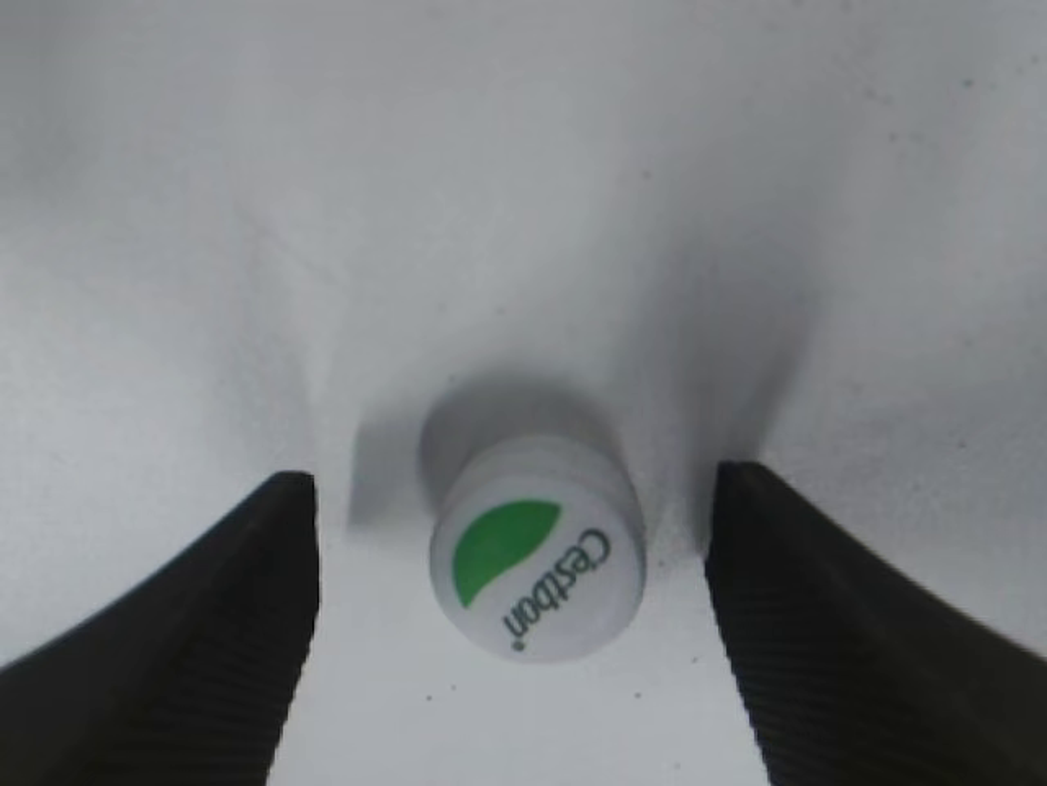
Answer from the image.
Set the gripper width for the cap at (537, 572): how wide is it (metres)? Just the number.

0.029

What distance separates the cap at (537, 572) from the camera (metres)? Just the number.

0.107

